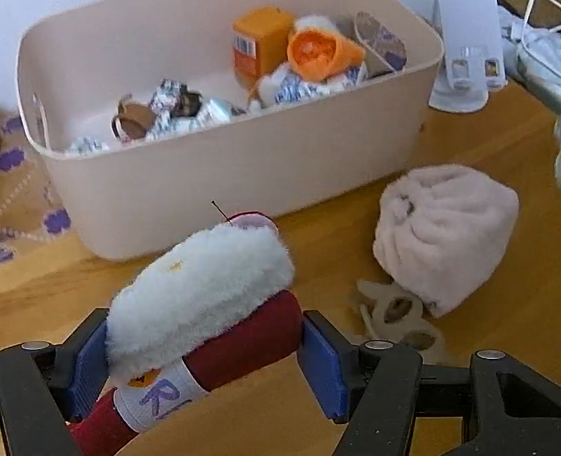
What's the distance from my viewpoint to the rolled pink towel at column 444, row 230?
12.0 inches
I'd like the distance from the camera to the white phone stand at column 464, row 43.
16.4 inches
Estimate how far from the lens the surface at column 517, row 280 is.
13.7 inches
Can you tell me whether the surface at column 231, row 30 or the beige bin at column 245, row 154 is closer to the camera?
The beige bin at column 245, row 154
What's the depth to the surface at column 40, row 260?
14.5 inches
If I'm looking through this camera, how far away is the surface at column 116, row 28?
15.5 inches
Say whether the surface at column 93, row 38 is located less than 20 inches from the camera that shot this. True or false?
True
